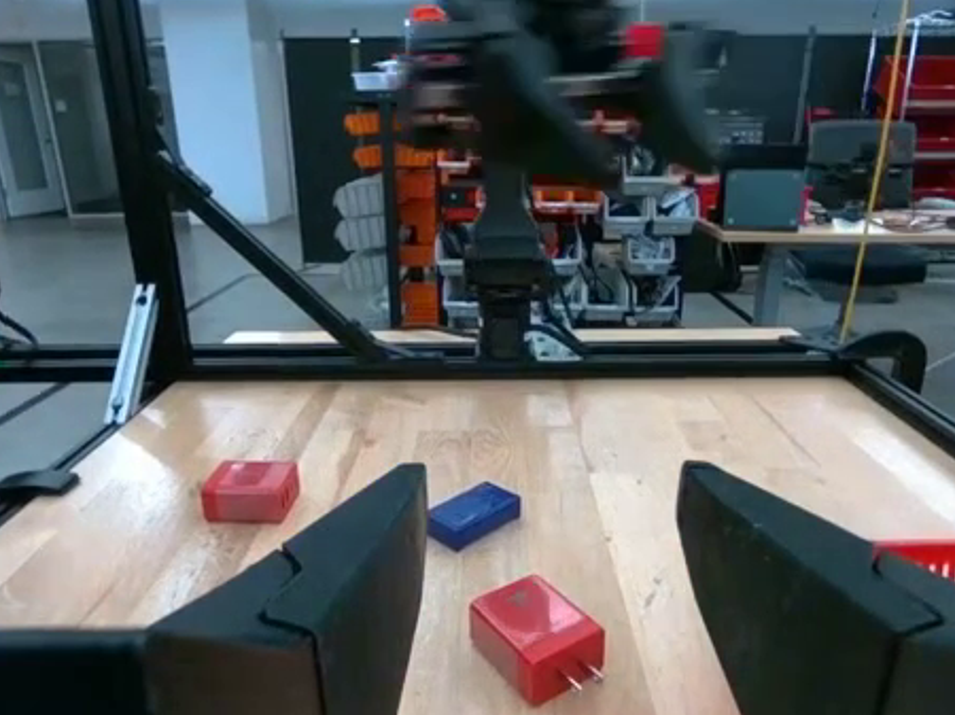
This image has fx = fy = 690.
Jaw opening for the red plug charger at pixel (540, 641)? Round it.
6 cm
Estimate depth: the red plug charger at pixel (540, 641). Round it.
32 cm
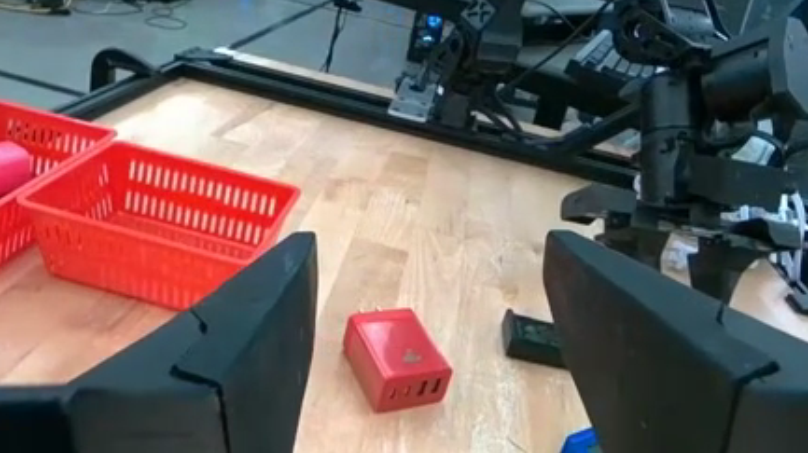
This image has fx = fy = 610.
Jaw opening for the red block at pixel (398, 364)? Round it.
5 cm
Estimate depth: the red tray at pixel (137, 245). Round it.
35 cm
